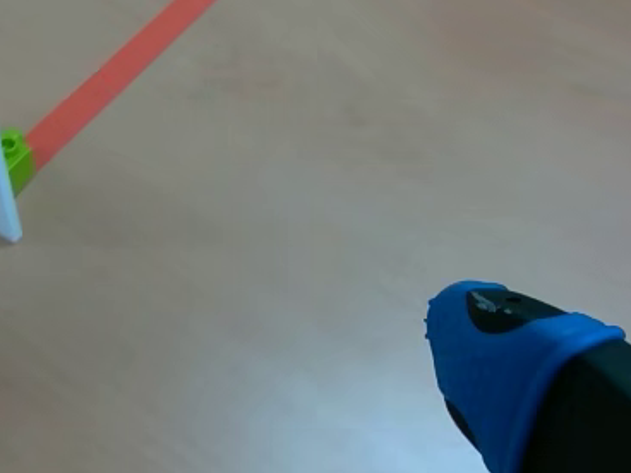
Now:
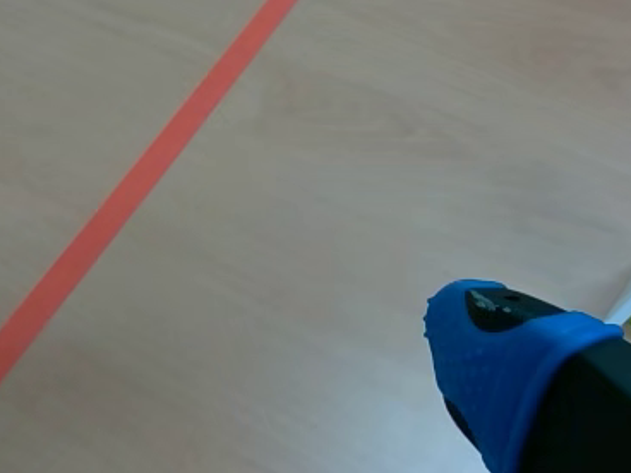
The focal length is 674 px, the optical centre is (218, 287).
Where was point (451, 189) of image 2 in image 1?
[400, 199]
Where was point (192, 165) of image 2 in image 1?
[113, 129]
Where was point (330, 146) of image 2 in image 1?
[273, 131]
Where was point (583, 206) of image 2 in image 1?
[537, 239]
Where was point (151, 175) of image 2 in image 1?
[62, 134]
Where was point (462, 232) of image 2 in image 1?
[406, 249]
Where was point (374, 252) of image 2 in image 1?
[307, 260]
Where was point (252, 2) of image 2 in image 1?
out of view
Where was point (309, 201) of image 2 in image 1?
[241, 190]
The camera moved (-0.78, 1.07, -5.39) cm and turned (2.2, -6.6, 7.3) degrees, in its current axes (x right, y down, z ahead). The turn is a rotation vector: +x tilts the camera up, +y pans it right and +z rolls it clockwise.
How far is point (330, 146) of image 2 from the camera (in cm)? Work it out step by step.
Match in image 1: (273, 131)
Lens distortion: small
Corrected for the turn = (273, 131) rotated by (-2.2, 6.6, -7.3) degrees = (332, 145)
Disparity in x = 332 - 330 = 2 px, too small to triangulate
Depth ≈ 41.7 cm
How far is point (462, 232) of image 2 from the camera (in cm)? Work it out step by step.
Match in image 1: (406, 249)
Lens distortion: small
Corrected for the turn = (406, 249) rotated by (-2.2, 6.6, -7.3) degrees = (487, 244)
Disparity in x = 487 - 462 = 25 px
Pixels from centre = 487 - 218 = 269 px
Depth = (focal length * move right - pixels from centre * move ahead) / disparity = (674 * (-0.78) - 269 * (-5.39)) / 25 = (-525.72 - (-1449.91)) / 25 = 924.19 / 25 = 37.0 cm
